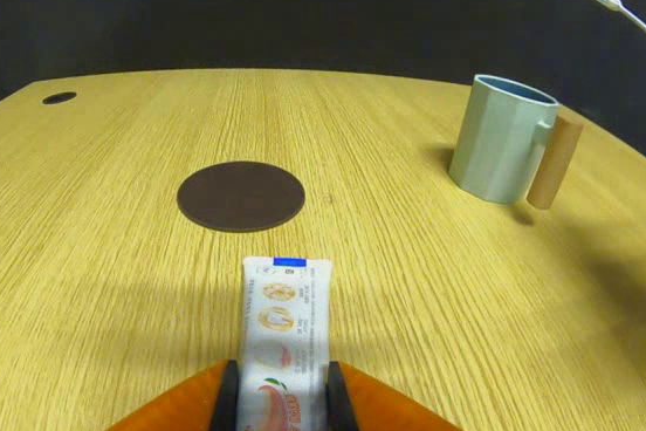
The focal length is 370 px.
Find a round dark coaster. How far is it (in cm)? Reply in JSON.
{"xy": [240, 196], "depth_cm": 28.3}
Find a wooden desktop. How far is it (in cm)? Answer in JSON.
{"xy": [23, 269], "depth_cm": 20.0}
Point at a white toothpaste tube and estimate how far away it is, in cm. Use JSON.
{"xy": [282, 341], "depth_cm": 13.7}
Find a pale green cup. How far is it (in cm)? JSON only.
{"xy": [502, 138], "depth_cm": 26.1}
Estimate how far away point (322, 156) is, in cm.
34.7
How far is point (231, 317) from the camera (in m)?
0.188
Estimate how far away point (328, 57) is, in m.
0.586
